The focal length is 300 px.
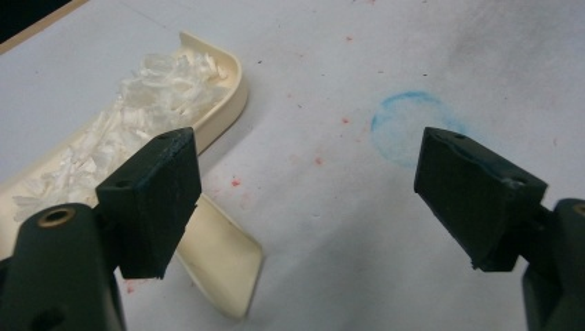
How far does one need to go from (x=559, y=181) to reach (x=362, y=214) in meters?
0.08

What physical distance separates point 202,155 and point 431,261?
0.424 ft

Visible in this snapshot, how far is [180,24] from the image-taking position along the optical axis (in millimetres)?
264

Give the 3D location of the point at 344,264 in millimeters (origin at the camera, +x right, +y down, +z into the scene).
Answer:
(22, 42, 125)

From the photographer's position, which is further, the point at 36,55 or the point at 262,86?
the point at 36,55

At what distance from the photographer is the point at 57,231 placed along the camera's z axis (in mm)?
63

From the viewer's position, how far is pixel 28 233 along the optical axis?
0.06 m

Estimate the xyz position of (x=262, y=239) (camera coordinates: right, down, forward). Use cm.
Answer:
(-1.3, 3.4, 13.9)

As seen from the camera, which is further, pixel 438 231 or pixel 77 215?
pixel 438 231

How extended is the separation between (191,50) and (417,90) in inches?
6.29

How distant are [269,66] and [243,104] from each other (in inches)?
1.59

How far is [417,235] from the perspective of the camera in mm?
125

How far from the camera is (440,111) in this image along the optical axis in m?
0.15

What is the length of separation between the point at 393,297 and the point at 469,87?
11.6 centimetres

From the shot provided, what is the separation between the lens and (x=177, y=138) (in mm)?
96

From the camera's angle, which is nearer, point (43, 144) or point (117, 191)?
point (117, 191)

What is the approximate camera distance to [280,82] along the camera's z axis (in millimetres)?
193

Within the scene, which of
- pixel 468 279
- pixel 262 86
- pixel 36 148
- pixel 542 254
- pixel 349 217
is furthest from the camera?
pixel 36 148

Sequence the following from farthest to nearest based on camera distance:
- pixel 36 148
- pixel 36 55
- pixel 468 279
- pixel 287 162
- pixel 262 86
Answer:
pixel 36 55, pixel 36 148, pixel 262 86, pixel 287 162, pixel 468 279

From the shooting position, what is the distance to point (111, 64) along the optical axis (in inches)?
10.01

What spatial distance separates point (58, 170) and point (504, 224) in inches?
8.95

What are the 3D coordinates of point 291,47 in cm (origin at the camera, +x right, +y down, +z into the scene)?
(0.0, -8.2, 20.9)

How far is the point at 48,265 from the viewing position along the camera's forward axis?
0.05 m
